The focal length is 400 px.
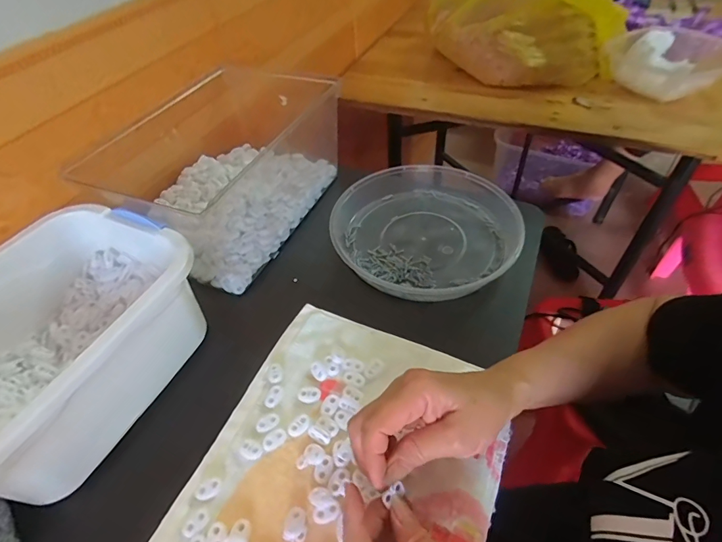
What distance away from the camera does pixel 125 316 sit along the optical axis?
1.159ft

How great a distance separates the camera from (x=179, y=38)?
0.530 metres

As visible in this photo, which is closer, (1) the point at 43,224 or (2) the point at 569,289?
(1) the point at 43,224

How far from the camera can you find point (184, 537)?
12.40 inches

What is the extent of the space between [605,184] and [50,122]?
64.01 inches

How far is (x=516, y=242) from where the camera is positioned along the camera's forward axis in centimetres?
49.2

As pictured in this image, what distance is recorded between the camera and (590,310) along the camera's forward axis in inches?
30.53

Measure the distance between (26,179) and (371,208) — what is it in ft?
1.301

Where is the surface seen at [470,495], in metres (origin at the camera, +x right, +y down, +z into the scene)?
(0.088, 0.181, 0.323)

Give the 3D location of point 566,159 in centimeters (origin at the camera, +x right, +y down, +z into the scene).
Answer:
(85.2, -46.2, 166.3)

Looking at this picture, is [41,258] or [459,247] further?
[459,247]

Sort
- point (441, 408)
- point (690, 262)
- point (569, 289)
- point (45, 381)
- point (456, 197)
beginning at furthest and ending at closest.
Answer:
point (569, 289) > point (690, 262) > point (456, 197) > point (45, 381) > point (441, 408)

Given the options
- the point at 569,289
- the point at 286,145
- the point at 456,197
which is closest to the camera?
the point at 456,197

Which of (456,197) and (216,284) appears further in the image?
(456,197)

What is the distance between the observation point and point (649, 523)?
0.816ft

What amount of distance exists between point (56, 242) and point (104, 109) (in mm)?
172

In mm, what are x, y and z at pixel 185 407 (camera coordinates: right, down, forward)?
(-209, 162, 476)

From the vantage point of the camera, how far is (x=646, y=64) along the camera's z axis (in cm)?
73.5

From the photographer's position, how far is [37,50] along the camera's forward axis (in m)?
0.401

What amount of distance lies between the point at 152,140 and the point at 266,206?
0.164 metres

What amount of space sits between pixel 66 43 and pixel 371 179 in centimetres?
37.7

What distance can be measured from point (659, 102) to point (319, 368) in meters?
0.851

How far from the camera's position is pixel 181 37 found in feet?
1.747
